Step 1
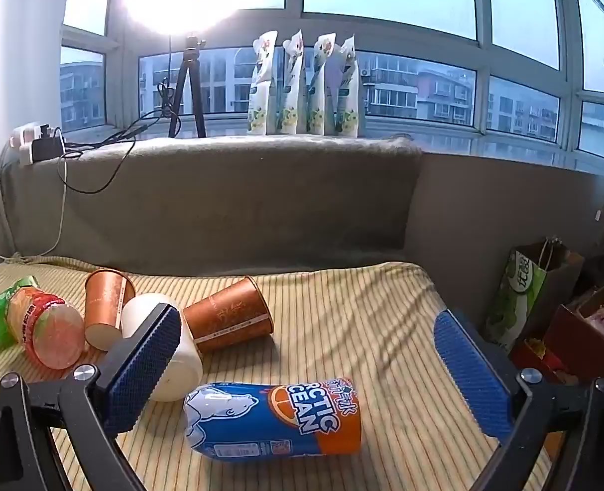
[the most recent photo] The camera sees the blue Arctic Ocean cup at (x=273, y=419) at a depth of one hundred eighty-four millimetres.
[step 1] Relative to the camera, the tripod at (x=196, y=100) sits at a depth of four hundred ninety-six millimetres.
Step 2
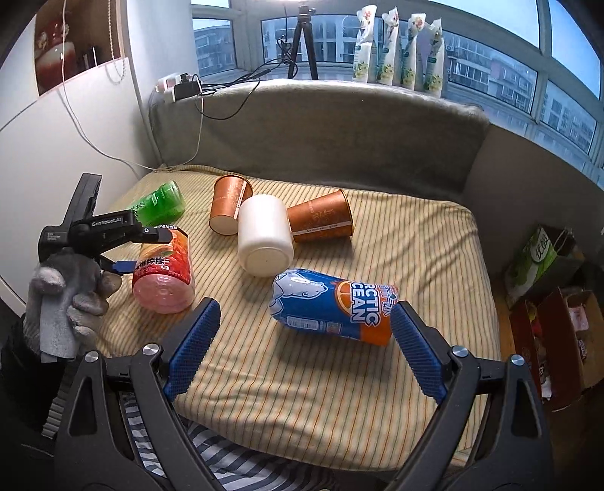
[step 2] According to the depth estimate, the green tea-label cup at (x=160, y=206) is three hundred seventy-five millimetres from the camera.
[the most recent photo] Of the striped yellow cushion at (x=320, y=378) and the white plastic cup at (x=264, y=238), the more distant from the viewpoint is the white plastic cup.
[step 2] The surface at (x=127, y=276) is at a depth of three hundred nine millimetres.
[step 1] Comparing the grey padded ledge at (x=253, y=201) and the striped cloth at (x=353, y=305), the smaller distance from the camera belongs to the striped cloth.
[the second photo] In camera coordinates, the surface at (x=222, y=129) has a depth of four hundred seventy-eight millimetres.
